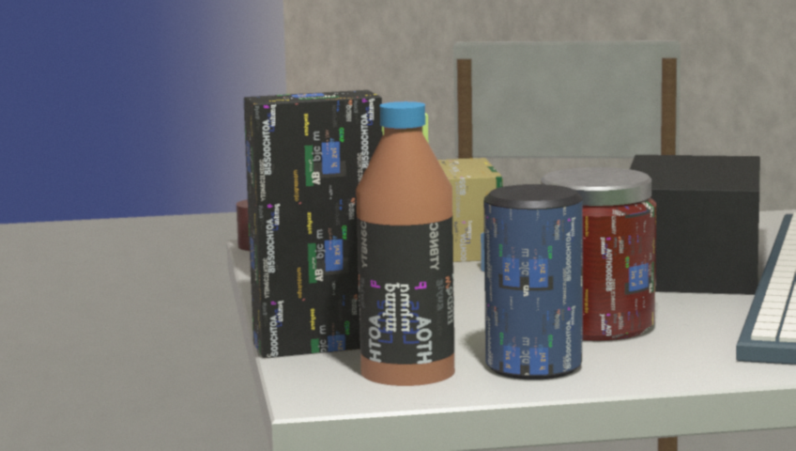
Query: Please report the distance between the lens and the bottle at (405, 256).
Result: 1.15 m
Query: What's the as-the-crow-flies distance from the spot at pixel (753, 216) to the bottle at (405, 256)?
Result: 0.35 m
Query: In this picture, how far from the camera is the spot at pixel (459, 225)?
Result: 1.50 m
Query: Is the gap between the camera and the spot at pixel (246, 125) smaller than 1 m? True or false?
Result: false
Query: Distance of the box at (705, 222) from the lens?
Result: 1.38 m
Query: Judge whether the spot at pixel (384, 232) lies more than 0.8 m away from the camera. True or false?
Result: true
